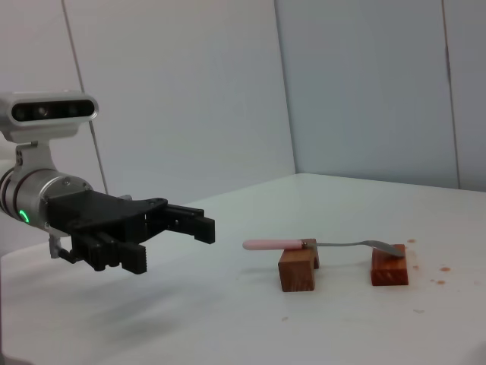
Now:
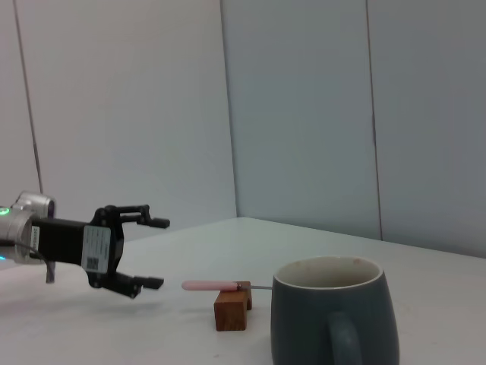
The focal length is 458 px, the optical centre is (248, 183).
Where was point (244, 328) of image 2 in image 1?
[312, 289]
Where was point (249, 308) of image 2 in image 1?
[316, 267]
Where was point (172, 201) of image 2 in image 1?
[228, 161]
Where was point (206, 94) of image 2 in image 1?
[256, 44]
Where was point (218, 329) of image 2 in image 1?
[284, 290]
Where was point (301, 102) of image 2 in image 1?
[361, 42]
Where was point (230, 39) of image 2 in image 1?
out of view
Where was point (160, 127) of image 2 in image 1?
[210, 83]
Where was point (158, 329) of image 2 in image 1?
[221, 291]
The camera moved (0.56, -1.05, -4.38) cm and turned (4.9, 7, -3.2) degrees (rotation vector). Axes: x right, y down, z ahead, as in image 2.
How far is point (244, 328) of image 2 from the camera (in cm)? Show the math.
Same point in image 1: (312, 289)
Lens distortion: small
Corrected for the turn = (312, 289) rotated by (-4.9, -7, 3.2) degrees = (249, 332)
Shift in x = 249 - 244 = 5 px, too small to triangulate
Estimated depth ≈ 45.8 cm
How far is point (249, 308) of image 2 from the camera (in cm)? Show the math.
Same point in image 1: (316, 267)
Lens distortion: small
Corrected for the turn = (316, 267) rotated by (-4.9, -7, 3.2) degrees = (254, 309)
Shift in x = 254 - 249 = 5 px, too small to triangulate
Estimated depth ≈ 50.7 cm
